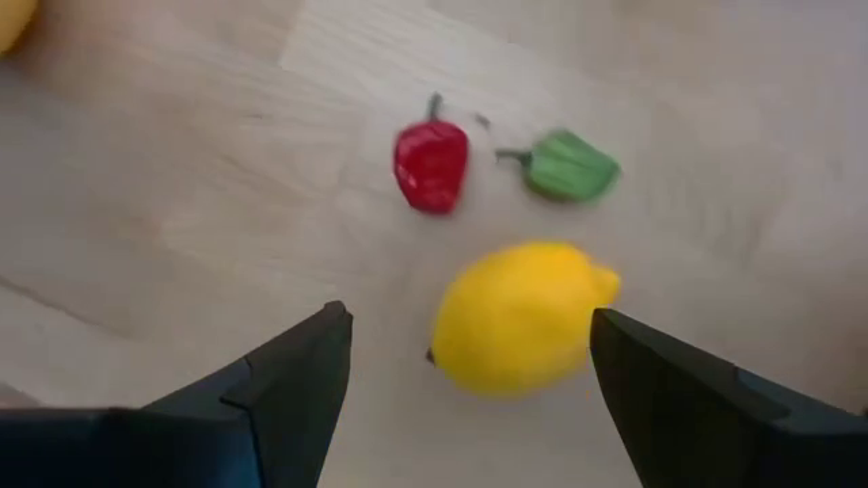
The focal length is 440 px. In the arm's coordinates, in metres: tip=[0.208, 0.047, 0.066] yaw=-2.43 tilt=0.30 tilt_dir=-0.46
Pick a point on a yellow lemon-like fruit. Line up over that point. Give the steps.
Yellow lemon-like fruit: at (520, 316)
Going straight down, the gripper lands at: (482, 293)
Gap right in the picture ~ 0.013 m
Gap up in the picture ~ -0.008 m
Picture right, in the arm's axes = (cos(yaw), sin(yaw)) = (cos(-2.43), sin(-2.43)) = (-0.757, -0.653)
Picture up, in the arm's axes = (-sin(yaw), cos(yaw)) = (0.653, -0.757)
Move = gap right * picture right + gap up * picture up = 0.013 * (-0.757, -0.653) + (-0.008) * (0.653, -0.757) = (-0.015, -0.002) m
Target = tip + move = (0.208, 0.047) + (-0.015, -0.002) = (0.193, 0.045) m
Length of the move = sqrt((-0.015)**2 + (-0.002)**2) = 0.015 m
Lined up before moving (within 0.02 m)? 0.015 < 0.02, so yes
